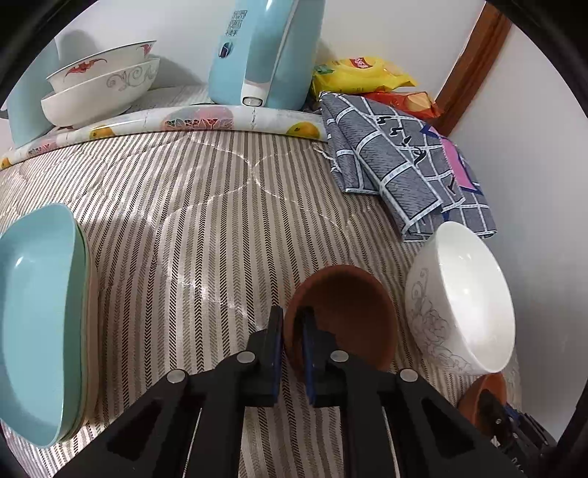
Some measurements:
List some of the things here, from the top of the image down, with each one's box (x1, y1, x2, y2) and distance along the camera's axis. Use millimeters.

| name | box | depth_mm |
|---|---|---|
| yellow snack package | [311, 57, 417, 98] | 253 |
| red snack package | [361, 92, 442, 121] | 229 |
| gray checkered cloth | [320, 93, 496, 241] | 177 |
| white bowl | [405, 222, 515, 375] | 156 |
| brown bowl | [283, 265, 398, 381] | 134 |

